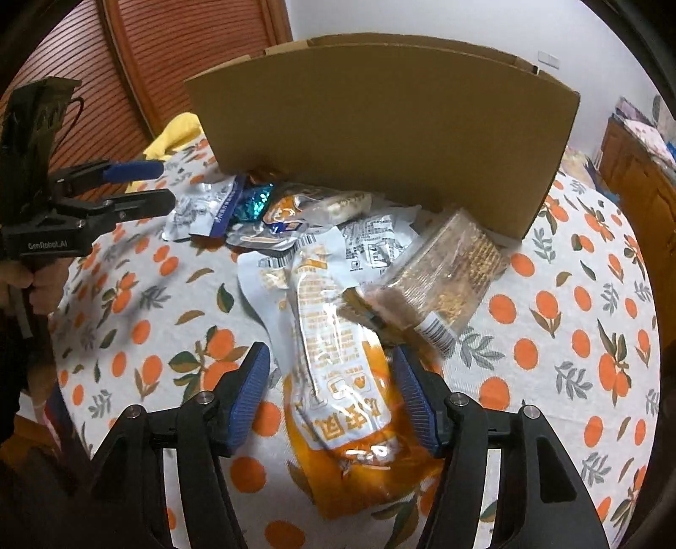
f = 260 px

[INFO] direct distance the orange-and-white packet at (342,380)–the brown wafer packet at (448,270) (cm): 7.2
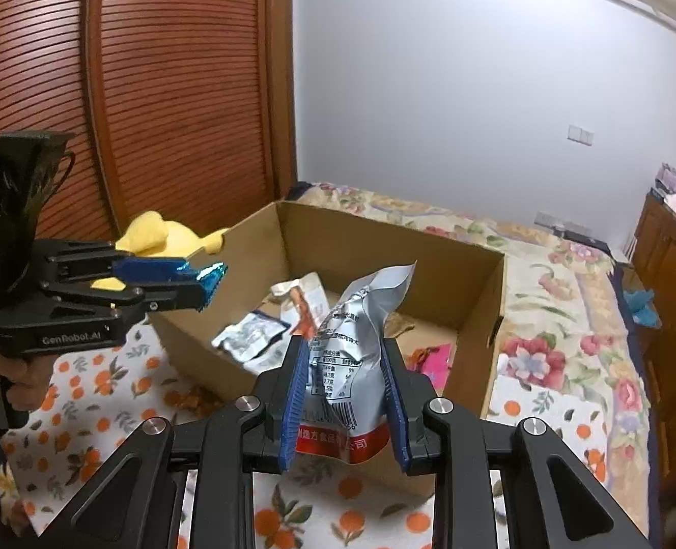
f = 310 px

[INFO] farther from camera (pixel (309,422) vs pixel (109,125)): pixel (109,125)
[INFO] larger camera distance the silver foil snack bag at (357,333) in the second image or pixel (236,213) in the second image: pixel (236,213) in the second image
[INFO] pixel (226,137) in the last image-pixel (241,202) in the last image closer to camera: pixel (226,137) in the last image
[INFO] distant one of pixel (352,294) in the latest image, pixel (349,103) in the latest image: pixel (349,103) in the latest image
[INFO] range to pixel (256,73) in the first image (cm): 13.6
